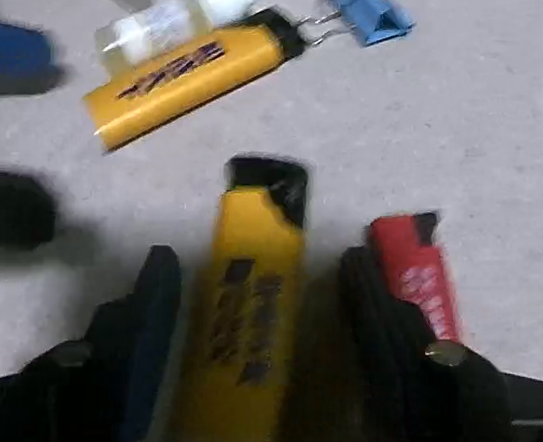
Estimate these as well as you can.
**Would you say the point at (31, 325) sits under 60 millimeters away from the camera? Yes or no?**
No.

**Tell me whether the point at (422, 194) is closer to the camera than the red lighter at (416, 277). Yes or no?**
No.

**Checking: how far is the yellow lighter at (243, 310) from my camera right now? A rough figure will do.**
109 millimeters.

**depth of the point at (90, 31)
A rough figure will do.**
185 millimeters.

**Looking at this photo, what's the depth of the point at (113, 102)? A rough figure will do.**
145 millimeters.

